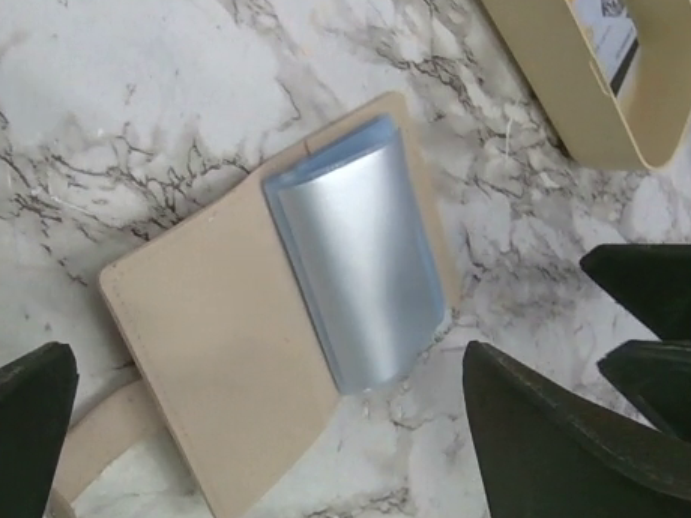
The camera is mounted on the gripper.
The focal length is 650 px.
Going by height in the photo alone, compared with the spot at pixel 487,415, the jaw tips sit higher.
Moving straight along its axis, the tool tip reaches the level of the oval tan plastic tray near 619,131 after 18.2 centimeters.
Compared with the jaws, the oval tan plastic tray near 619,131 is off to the right.
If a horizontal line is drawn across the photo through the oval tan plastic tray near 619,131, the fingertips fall below it.
